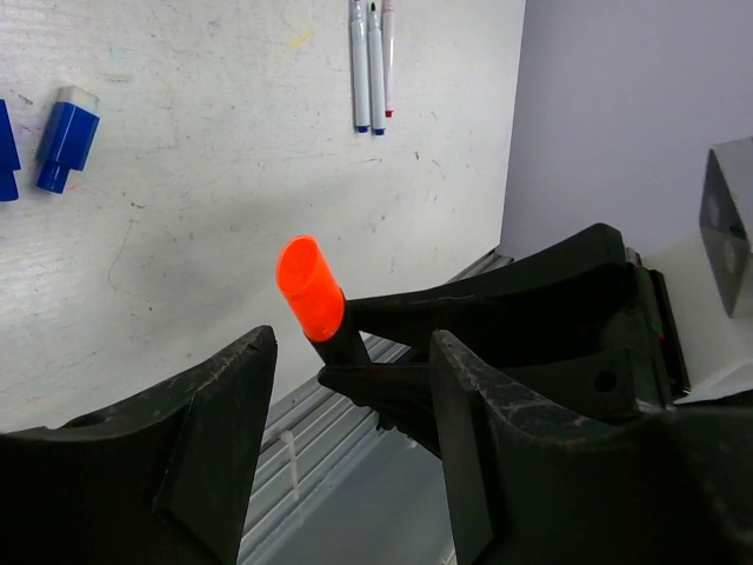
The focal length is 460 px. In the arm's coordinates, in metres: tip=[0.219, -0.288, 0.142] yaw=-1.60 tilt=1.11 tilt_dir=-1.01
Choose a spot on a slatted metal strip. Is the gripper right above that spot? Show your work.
Slatted metal strip: pixel (308, 439)
Where the gripper would land: (120, 273)
Gap right in the image ~ 0.128 m
Gap up in the image ~ -0.184 m
Image right, in the arm's axes = (cos(yaw), sin(yaw)) = (cos(-1.60), sin(-1.60)) = (-0.029, -1.000)
Image up, in the arm's axes = (-sin(yaw), cos(yaw)) = (1.000, -0.029)
Move = gap right * image right + gap up * image up = 0.128 * (-0.029, -1.000) + (-0.184) * (1.000, -0.029) = (-0.188, -0.123) m
Goal = tip + move = (0.219, -0.288) + (-0.188, -0.123) = (0.031, -0.411) m
Distance to move = sqrt((-0.188)**2 + (-0.123)**2) = 0.225 m
Lined up (within 0.02 m)? 0.225 >= 0.02, so no
